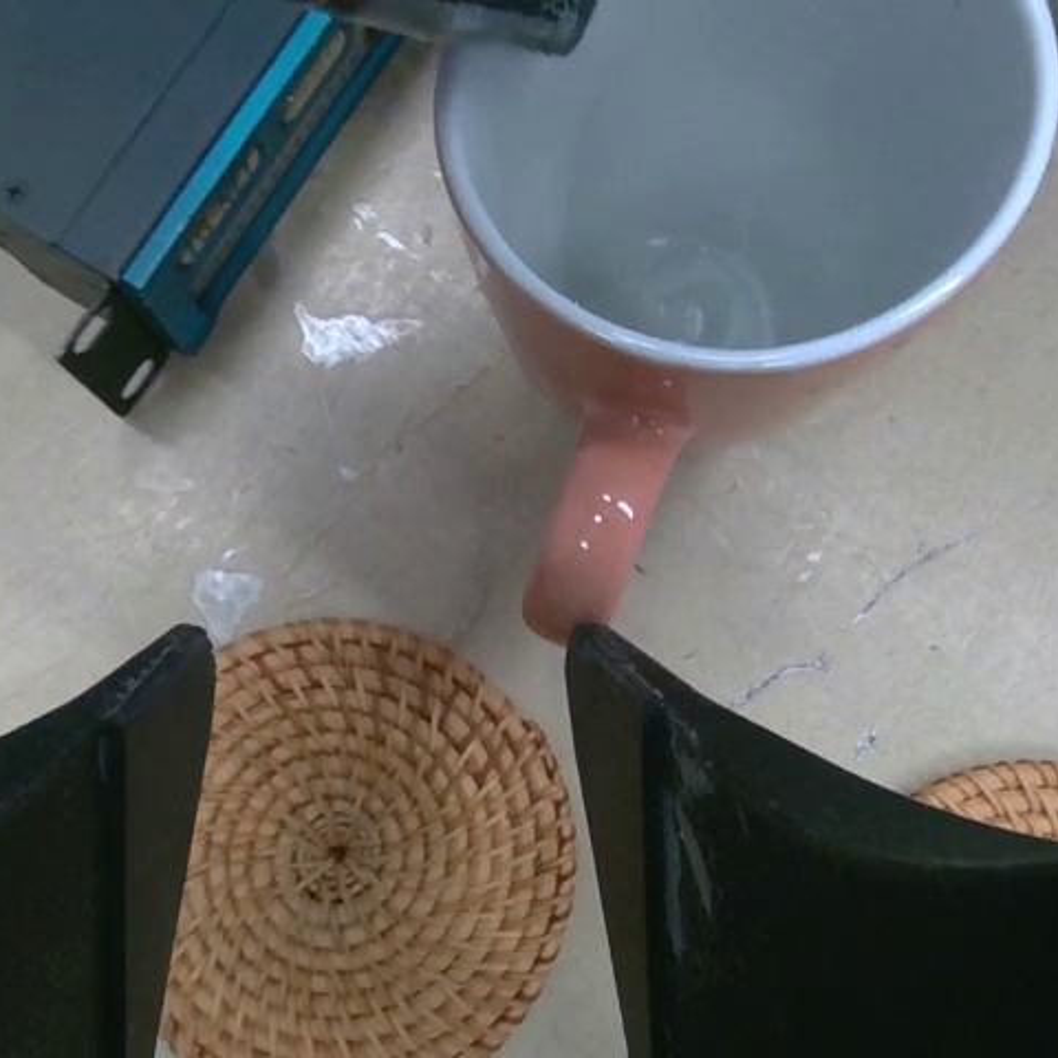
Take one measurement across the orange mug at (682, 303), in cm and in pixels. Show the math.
Real size: about 6.4 cm
Edge pixels: (508, 336), (1002, 243)
Size in pixels = sqrt((1002 - 508)^2 + (336 - 243)^2) = 503 px
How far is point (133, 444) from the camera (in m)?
0.234
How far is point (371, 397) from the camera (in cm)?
23.4
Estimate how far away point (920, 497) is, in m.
0.224
